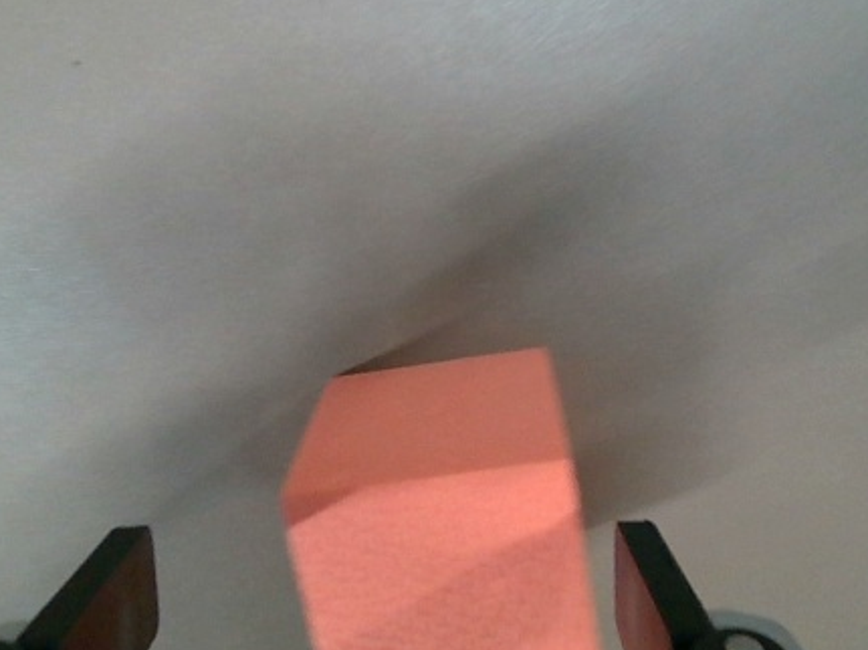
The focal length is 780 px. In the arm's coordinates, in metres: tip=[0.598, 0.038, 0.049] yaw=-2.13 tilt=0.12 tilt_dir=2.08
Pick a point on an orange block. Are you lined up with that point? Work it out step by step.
Orange block: at (430, 507)
Where the gripper would land: (387, 533)
Gap right in the image ≈ 0.009 m
Gap up in the image ≈ 0.010 m
Image right, in the arm's axes = (cos(yaw), sin(yaw)) = (cos(-2.13), sin(-2.13)) = (-0.531, -0.848)
Image up, in the arm's axes = (-sin(yaw), cos(yaw)) = (0.848, -0.531)
Move = gap right × image right + gap up × image up = 0.009 × (-0.531, -0.848) + 0.010 × (0.848, -0.531) = (0.004, -0.013) m
New position = tip + move = (0.598, 0.038) + (0.004, -0.013) = (0.602, 0.025) m
Length of the move = √(0.004² + (-0.013)²) = 0.014 m
Lined up (within 0.02 m)? 0.014 < 0.02, so yes
